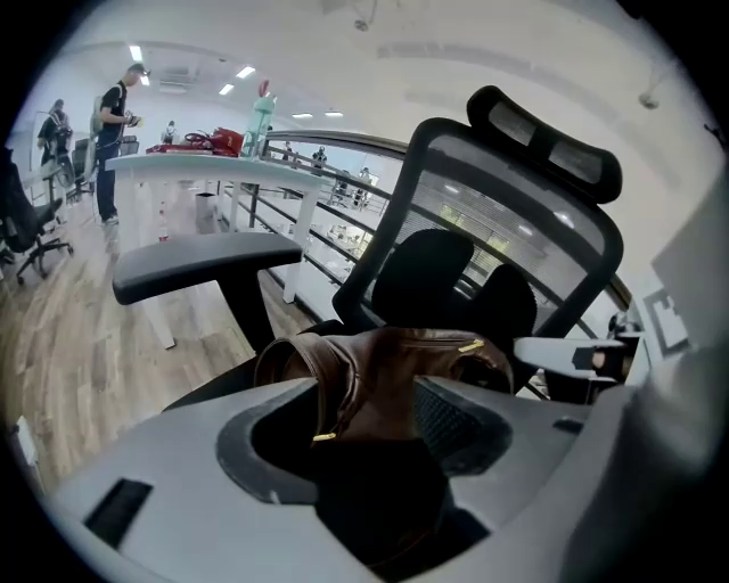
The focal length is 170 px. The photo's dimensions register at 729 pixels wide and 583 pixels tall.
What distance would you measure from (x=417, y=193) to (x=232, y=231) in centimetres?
184.9

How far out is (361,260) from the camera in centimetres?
35.6

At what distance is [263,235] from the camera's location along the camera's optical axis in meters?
0.231

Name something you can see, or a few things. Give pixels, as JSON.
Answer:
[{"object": "brown leather bag", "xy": [399, 358]}, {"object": "armrest", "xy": [205, 263]}, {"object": "black mesh chair", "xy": [508, 216]}]

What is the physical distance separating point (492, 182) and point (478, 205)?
60mm

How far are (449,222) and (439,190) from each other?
69 mm

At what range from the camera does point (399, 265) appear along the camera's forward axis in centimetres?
33.2

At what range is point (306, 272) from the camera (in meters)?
1.165

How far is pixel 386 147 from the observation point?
600 mm

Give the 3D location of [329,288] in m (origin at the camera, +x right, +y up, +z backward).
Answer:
(-0.245, 0.012, -1.108)

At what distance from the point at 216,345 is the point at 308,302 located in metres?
0.561

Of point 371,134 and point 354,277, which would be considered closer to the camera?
point 354,277

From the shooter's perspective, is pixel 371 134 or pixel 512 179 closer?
pixel 512 179

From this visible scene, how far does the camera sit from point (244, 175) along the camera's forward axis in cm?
42.6

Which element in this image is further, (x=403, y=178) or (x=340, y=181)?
(x=340, y=181)

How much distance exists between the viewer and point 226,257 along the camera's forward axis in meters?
0.159

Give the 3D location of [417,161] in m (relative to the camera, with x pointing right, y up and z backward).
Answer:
(0.105, 0.270, -0.299)

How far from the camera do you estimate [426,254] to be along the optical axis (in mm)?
313
